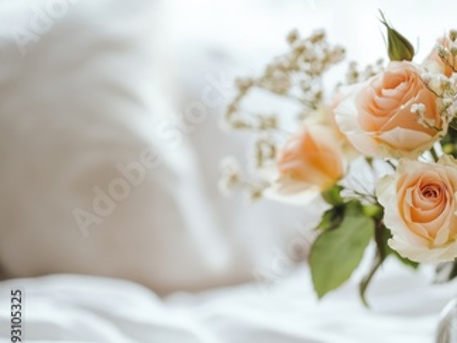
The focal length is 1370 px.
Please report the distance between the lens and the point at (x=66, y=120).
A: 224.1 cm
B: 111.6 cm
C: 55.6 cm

B

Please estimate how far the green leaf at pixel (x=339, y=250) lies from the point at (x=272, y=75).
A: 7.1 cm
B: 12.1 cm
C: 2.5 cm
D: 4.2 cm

B

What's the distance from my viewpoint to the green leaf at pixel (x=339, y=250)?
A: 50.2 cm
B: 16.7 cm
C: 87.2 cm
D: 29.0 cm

C

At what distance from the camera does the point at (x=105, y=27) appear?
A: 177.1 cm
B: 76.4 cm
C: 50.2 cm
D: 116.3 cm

D

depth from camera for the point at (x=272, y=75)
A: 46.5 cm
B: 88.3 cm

B

